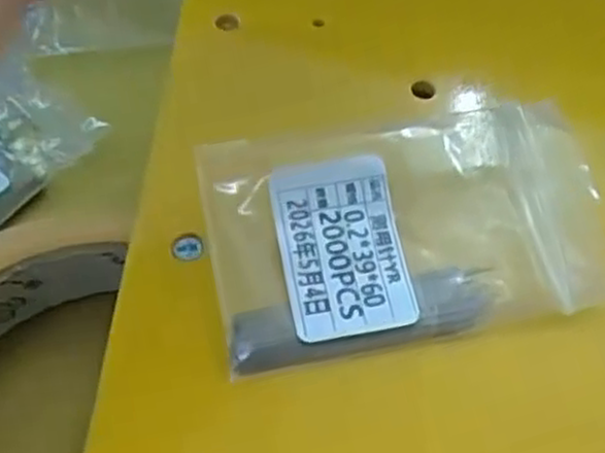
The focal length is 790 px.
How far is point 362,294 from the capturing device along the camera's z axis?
128mm

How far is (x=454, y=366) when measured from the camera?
0.131 metres

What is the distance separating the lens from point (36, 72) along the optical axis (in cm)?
22.7

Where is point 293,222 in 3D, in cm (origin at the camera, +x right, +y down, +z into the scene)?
(-0.2, -0.1, 13.2)

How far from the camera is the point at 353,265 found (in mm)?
130

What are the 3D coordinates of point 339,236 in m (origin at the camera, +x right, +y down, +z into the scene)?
(0.006, 0.002, 0.132)

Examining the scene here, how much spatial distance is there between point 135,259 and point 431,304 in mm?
49

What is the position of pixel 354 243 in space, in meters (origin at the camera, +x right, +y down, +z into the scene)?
(0.009, 0.003, 0.132)

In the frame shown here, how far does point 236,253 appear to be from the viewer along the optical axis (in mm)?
129

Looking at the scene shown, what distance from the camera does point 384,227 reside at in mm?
133

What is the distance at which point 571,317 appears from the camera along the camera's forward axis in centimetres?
13.1

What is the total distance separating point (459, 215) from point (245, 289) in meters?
0.039

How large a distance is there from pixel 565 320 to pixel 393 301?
0.029 metres

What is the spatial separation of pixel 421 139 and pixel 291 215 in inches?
1.06

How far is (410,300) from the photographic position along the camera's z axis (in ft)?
0.420

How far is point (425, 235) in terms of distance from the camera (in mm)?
134
